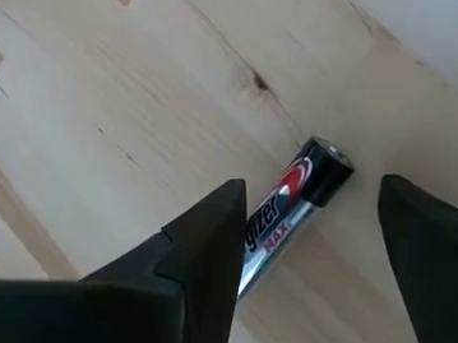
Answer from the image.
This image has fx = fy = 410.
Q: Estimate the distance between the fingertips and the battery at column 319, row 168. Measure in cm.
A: roughly 2.0cm
